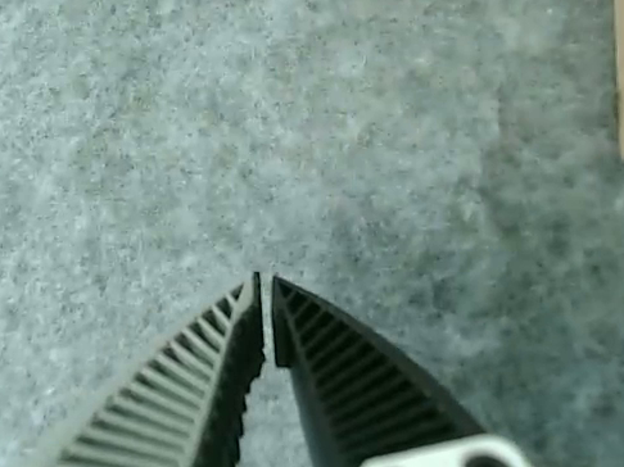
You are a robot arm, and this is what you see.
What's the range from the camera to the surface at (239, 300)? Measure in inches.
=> 4.8 inches
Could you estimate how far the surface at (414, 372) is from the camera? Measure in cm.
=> 9.7 centimetres
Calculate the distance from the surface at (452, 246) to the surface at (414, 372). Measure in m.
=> 0.065 metres
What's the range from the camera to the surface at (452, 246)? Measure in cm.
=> 15.6 centimetres
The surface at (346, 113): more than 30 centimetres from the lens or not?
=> no
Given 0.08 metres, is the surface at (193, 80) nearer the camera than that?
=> no
